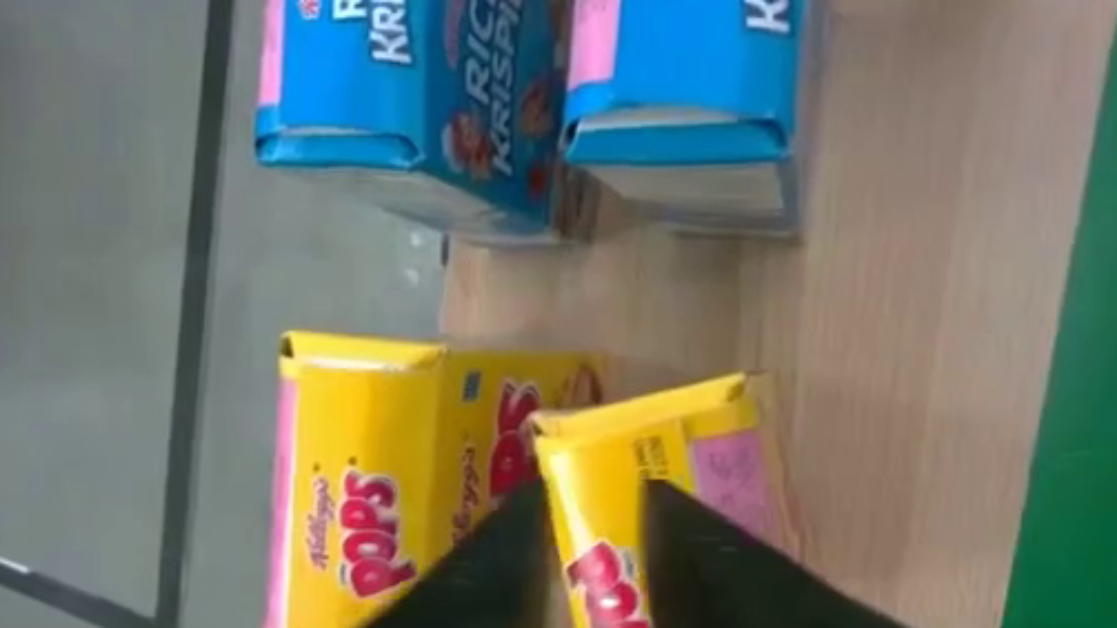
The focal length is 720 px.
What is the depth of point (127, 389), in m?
1.68
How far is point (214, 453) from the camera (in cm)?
158.5
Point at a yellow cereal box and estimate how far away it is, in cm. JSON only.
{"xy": [403, 411], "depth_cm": 13.8}
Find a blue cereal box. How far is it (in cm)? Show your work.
Pixel: (685, 114)
Opposite edges: (569, 86), (799, 109)
Apparent size = √((799 - 569)² + (109 - 86)²) = 231 px
True size ≈ 3.8 cm
Depth = focal length × true size / apparent size = 720 × 3.8 / 231 = 11.8 cm
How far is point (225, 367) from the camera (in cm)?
156.2
